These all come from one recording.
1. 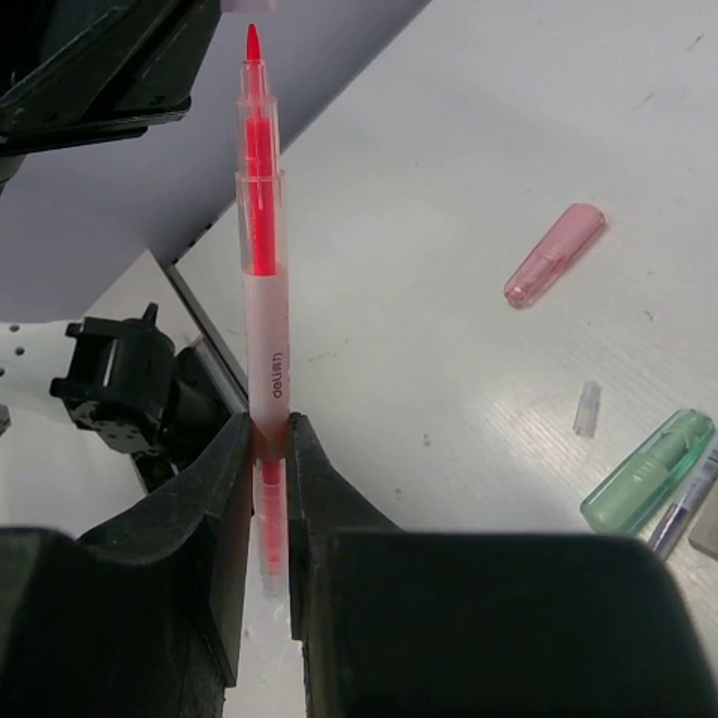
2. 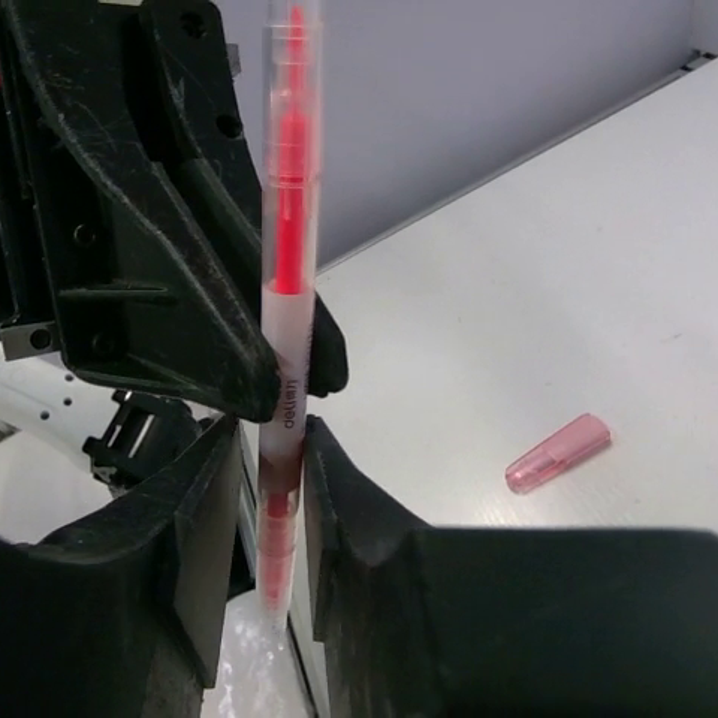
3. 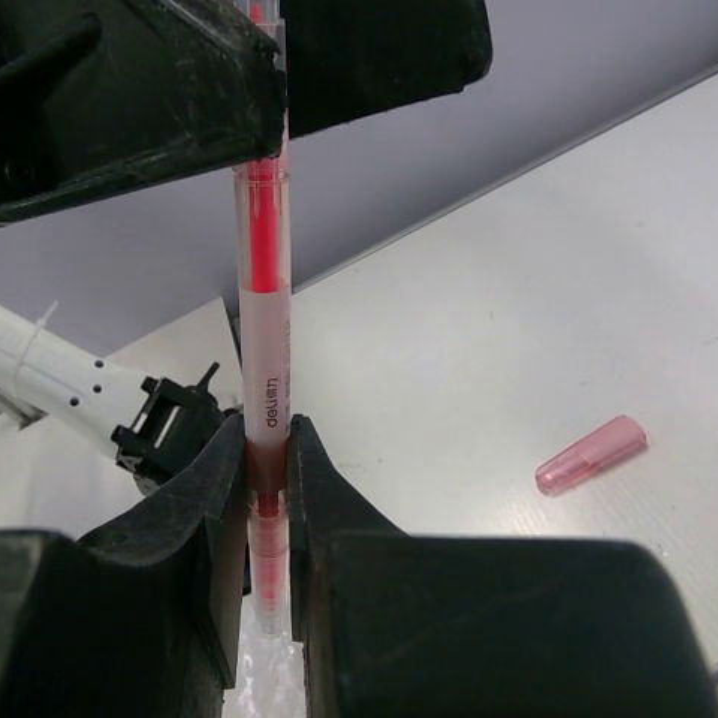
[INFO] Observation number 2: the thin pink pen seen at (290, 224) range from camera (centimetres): 11
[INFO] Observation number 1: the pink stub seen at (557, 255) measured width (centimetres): 3
